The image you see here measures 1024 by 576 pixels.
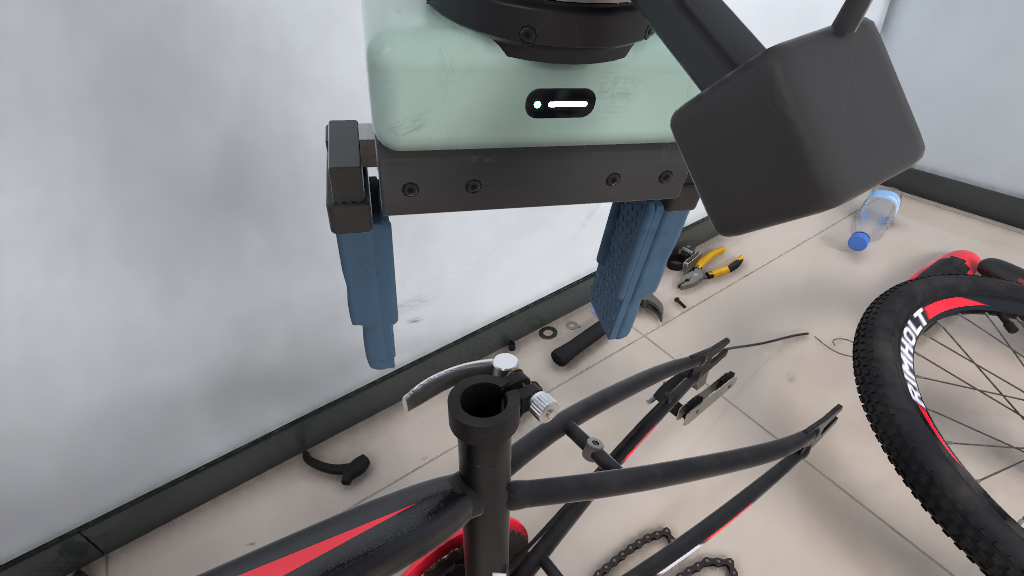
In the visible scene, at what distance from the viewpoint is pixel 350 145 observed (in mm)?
155

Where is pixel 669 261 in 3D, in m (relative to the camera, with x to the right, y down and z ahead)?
(0.320, -0.054, 1.061)

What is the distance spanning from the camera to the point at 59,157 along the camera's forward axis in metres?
0.47

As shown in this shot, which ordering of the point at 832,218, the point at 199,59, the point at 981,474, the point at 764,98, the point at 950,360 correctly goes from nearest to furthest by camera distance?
the point at 764,98 < the point at 199,59 < the point at 981,474 < the point at 950,360 < the point at 832,218

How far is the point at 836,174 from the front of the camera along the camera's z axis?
0.228 ft

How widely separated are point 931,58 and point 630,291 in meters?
1.29

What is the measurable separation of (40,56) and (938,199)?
5.045 feet

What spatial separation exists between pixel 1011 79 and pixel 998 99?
0.04 metres

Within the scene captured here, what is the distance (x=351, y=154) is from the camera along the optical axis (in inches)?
5.96

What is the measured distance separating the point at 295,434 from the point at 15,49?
53.4cm

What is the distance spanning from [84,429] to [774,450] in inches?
29.09

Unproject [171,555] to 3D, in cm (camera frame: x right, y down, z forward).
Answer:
(-43.8, 34.4, 67.3)

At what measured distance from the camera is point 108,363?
1.905 feet

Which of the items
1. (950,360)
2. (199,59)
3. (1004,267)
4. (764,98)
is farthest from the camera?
(1004,267)

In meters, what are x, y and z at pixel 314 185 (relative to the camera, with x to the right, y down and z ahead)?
(-0.232, -0.121, 0.615)

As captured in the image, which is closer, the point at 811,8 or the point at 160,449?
the point at 160,449

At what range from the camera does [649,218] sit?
190 millimetres

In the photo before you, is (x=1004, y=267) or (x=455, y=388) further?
(x=1004, y=267)

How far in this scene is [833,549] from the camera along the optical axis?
0.61 metres

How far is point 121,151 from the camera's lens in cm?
49.8

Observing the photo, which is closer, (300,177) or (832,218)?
(300,177)

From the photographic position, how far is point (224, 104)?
0.53 m

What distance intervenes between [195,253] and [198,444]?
0.909ft
